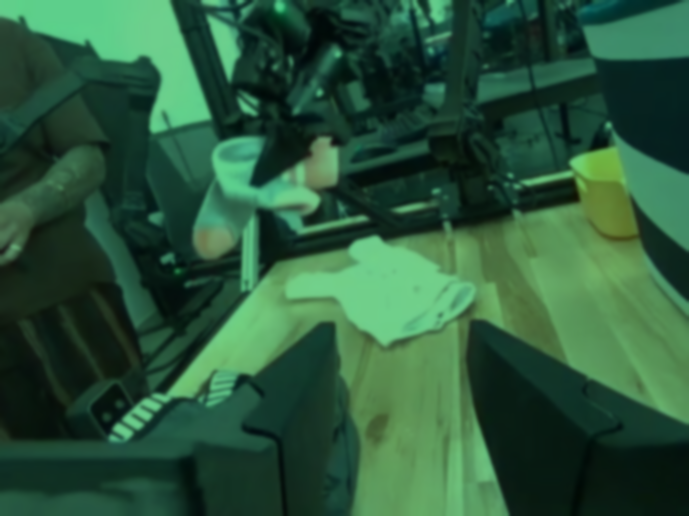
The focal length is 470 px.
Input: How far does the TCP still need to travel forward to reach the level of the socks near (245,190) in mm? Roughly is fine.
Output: Roughly 398 mm
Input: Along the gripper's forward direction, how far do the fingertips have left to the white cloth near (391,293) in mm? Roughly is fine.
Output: Roughly 382 mm
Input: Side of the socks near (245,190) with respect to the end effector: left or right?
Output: Left
